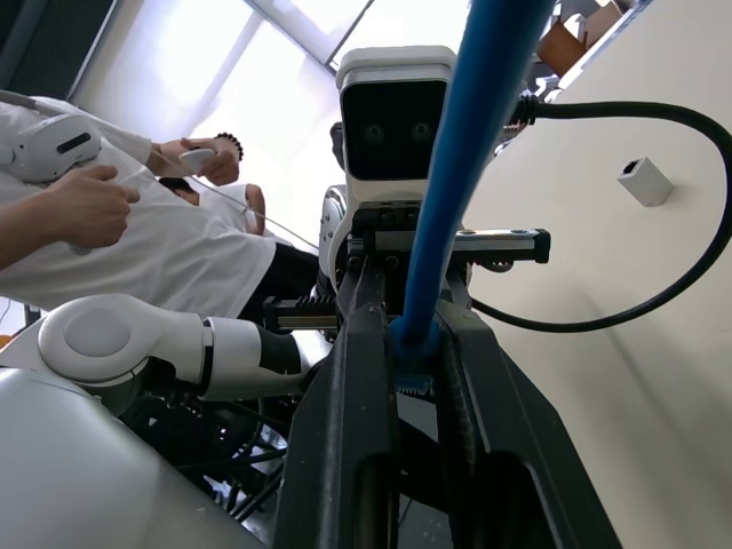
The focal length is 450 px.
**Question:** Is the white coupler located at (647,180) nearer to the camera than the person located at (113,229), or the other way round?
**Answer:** white coupler

